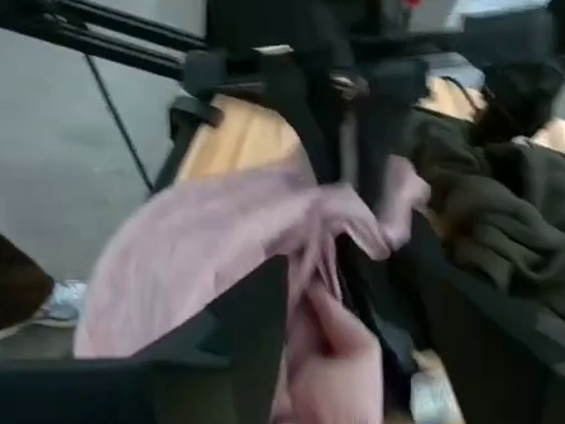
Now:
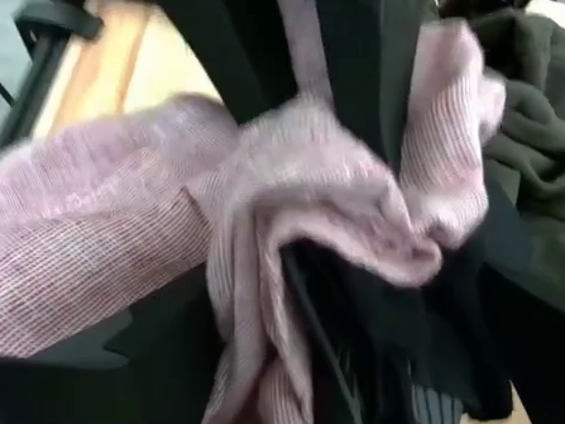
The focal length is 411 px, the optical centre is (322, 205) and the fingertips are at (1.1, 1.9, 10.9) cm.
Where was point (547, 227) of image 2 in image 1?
[532, 306]
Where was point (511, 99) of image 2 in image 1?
[508, 207]
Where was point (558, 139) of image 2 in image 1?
[542, 242]
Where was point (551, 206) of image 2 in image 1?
[538, 292]
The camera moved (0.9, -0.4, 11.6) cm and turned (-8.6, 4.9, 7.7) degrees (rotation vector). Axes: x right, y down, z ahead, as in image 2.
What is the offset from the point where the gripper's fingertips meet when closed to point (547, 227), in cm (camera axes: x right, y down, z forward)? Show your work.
Match in image 1: (532, 306)
Lens distortion: small
Without the rotation = (532, 306) rotated by (8.6, -4.9, -7.7) degrees = (493, 215)
Shift in x = 493 − 547 = -54 px
Pixels from centre = 493 − 322 = 171 px
Depth = (focal length × move right − pixels from centre × move ahead) / shift = (411 × 0.9 − 171 × 11.6) / (-54) = (369.9 − 1983.6) / (-54) = -1613.7 / (-54) = 29.9 cm
Right of the camera ≈ 16.6 cm
Down from the camera ≈ 1.6 cm
From the fingertips = (right, down, depth) − fingertips = (16.6, 1.6, 29.9) − (1.1, 1.9, 10.9) = (15.5, -0.3, 19.0) cm
If I closed now, would that point be between the fingertips? no
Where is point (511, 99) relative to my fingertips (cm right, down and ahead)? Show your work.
Match in image 1: (508, 207)
Lens distortion: small
Without the rotation = (508, 207) rotated by (8.6, -4.9, -7.7) degrees = (464, 124)
Shift in x = 464 − 511 = -47 px
Pixels from centre = 464 − 322 = 142 px
Depth = (focal length × move right − pixels from centre × move ahead) / shift = (411 × 0.9 − 142 × 11.6) / (-47) = (369.9 − 1647.2) / (-47) = -1277.3 / (-47) = 27.2 cm
Right of the camera = (x − centre x) × depth / focal length = (511 − 322) × 27.2 / 411 = 12.5 cm
Down from the camera = (y − centre y) × depth / focal length = (99 − 205) × 27.2 / 411 = -7.0 cm
From the fingertips = (right, down, depth) − fingertips = (12.5, -7.0, 27.2) − (1.1, 1.9, 10.9) = (11.4, -8.9, 16.3) cm
If I closed now, would that point be between the fingertips? no
